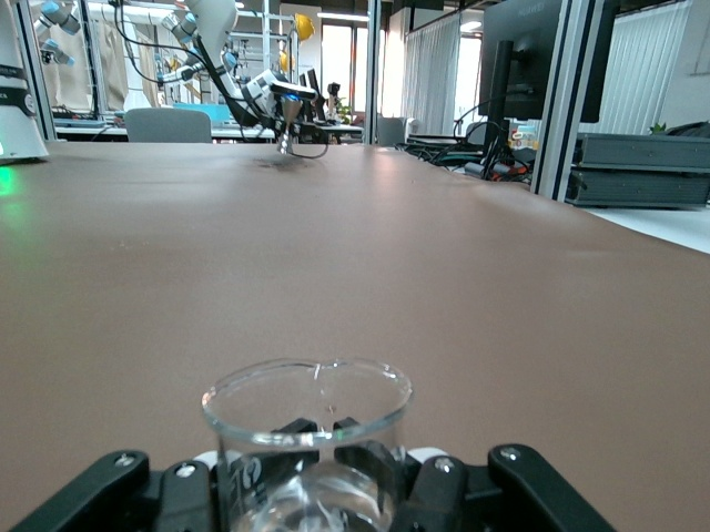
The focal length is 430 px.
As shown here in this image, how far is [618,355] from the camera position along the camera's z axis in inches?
10.11

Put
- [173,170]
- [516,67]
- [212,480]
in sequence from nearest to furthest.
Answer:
1. [212,480]
2. [173,170]
3. [516,67]

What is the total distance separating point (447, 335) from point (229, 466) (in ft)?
0.623

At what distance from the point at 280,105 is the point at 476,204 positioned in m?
0.535

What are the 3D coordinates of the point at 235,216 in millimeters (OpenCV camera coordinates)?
(-154, -65, 542)

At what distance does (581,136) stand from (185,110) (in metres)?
2.278

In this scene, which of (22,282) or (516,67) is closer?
(22,282)

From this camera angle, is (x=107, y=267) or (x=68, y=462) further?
(x=107, y=267)

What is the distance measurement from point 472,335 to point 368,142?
5.200ft

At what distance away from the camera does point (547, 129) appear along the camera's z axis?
658 mm

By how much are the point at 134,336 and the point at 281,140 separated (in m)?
0.868

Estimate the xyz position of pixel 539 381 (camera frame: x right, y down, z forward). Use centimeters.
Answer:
(9.8, 6.1, 22.9)

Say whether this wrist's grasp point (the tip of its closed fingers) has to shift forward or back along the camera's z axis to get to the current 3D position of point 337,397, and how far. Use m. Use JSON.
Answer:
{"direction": "back", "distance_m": 0.028}

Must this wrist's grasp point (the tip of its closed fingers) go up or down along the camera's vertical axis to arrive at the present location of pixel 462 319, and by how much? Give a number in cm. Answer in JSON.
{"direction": "up", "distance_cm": 2.4}

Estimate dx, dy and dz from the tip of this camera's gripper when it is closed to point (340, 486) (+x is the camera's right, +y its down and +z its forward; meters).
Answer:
(0.007, -0.008, -0.062)

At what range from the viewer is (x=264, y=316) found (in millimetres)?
287

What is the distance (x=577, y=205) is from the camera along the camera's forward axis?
0.749 meters

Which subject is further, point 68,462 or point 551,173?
point 551,173

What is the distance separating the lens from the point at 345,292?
33.1 cm

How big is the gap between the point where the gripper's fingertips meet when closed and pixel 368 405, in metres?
0.037

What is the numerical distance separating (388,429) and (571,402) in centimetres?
14.7

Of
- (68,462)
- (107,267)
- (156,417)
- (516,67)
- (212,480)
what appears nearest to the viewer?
(212,480)

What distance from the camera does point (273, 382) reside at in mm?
135

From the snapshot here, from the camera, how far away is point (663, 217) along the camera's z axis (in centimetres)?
68.5

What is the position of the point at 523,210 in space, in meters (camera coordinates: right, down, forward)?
(0.248, -0.087, 0.642)

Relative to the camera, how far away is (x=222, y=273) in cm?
35.6

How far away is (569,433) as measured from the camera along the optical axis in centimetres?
19.1
